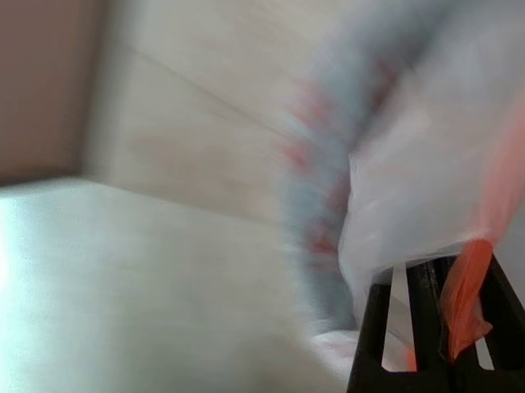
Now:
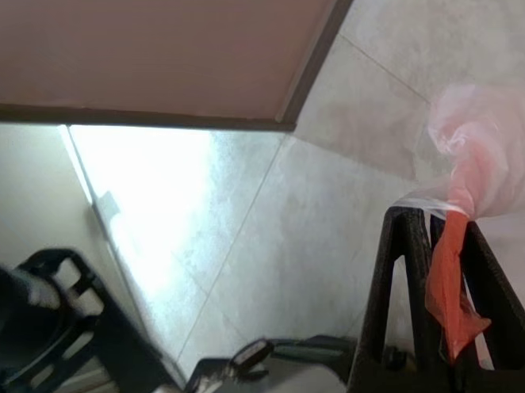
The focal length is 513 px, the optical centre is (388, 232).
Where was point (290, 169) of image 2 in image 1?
[102, 225]
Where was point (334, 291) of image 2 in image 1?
[192, 366]
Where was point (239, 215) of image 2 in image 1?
[55, 289]
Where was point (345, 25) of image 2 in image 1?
[124, 29]
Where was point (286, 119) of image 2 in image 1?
[73, 159]
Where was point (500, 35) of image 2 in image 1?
[316, 16]
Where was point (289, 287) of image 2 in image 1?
[134, 368]
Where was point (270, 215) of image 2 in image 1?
[92, 284]
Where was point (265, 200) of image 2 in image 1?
[81, 267]
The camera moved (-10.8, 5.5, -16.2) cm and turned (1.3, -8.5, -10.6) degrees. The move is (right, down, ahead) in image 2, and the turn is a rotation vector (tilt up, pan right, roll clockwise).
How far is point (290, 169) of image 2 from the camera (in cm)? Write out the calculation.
Same point in image 1: (102, 225)
Lens distortion: small
With the camera's turn undone = (102, 225) rotated by (-1.3, 8.5, 10.6) degrees = (199, 194)
Shift in x = 199 - 290 = -91 px
Pixels from centre = 199 - 388 = -189 px
Depth = (focal length * move right - pixels from centre * move ahead) / shift = (513 * (-10.8) - (-189) * (-16.2)) / (-91) = (-5540.4 - 3061.8) / (-91) = -8602.2 / (-91) = 94.5 cm
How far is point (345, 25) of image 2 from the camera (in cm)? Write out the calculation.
Same point in image 1: (124, 29)
Lens distortion: small
With the camera's turn undone = (124, 29) rotated by (-1.3, 8.5, 10.6) degrees = (253, 18)
Shift in x = 253 - 345 = -92 px
Pixels from centre = 253 - 388 = -135 px
Depth = (focal length * move right - pixels from centre * move ahead) / shift = (513 * (-10.8) - (-135) * (-16.2)) / (-92) = (-5540.4 - 2187) / (-92) = -7727.4 / (-92) = 84.0 cm
